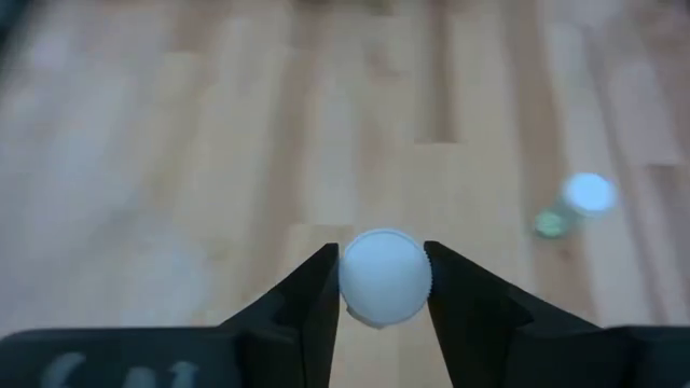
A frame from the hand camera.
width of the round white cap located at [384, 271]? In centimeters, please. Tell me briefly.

Around 2.5 cm, I'd say.

